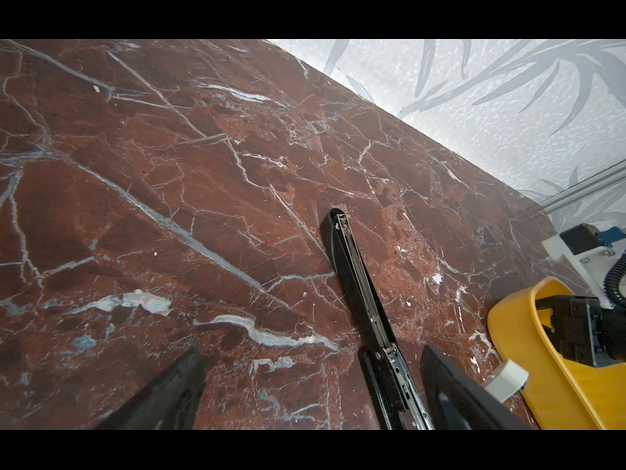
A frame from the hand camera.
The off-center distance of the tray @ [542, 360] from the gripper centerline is 10.3 inches right.
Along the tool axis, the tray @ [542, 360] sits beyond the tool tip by 3.8 inches.
